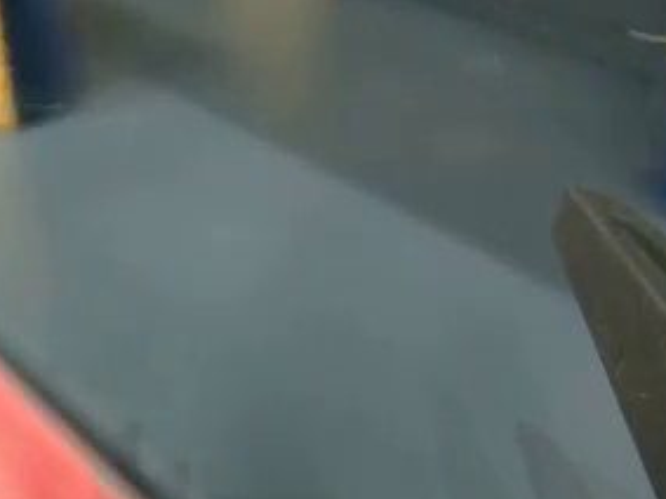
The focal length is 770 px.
shallower of the surface at (481, 248) and the surface at (443, 20): the surface at (481, 248)
shallower of the surface at (243, 135) and the surface at (132, 321): the surface at (132, 321)
the surface at (535, 460) z distance from camera: 21.4 cm
distance from the surface at (132, 321) to the surface at (535, 460): 11.6 cm
the surface at (132, 328) / the surface at (429, 422) distance: 8.7 cm
sensor-to-surface at (132, 328) distance: 22.1 cm
the surface at (429, 422) camera depth: 21.7 cm
